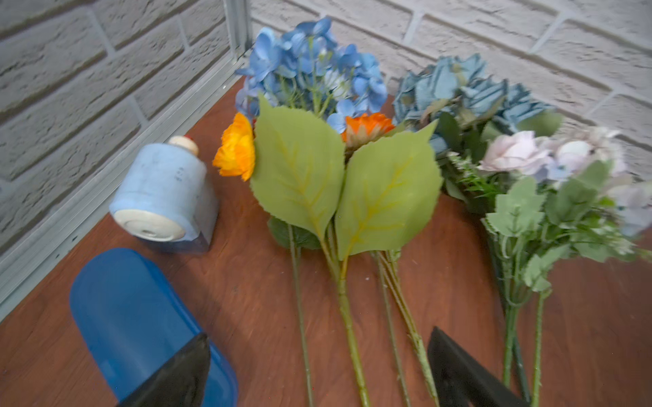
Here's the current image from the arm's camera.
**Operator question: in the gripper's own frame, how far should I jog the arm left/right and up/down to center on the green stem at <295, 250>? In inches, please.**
1.0 to the left / 2.3 down

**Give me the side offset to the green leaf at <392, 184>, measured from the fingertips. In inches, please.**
2.8 to the right

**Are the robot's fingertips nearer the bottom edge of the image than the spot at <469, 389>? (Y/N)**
N

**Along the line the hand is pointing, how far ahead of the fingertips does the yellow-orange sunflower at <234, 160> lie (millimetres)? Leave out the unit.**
143

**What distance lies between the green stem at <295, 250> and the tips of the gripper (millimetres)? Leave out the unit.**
158

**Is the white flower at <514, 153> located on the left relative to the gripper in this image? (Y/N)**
N

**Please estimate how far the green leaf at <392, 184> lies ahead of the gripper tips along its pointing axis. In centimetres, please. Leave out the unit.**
13.9

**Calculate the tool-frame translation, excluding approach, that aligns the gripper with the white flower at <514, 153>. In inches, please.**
7.6 to the right / 1.4 up

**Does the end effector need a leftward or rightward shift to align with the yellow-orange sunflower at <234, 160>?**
left

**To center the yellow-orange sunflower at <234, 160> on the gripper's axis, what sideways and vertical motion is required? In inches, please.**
2.9 to the left / 1.4 up

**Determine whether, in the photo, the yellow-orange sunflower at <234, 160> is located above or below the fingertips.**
above

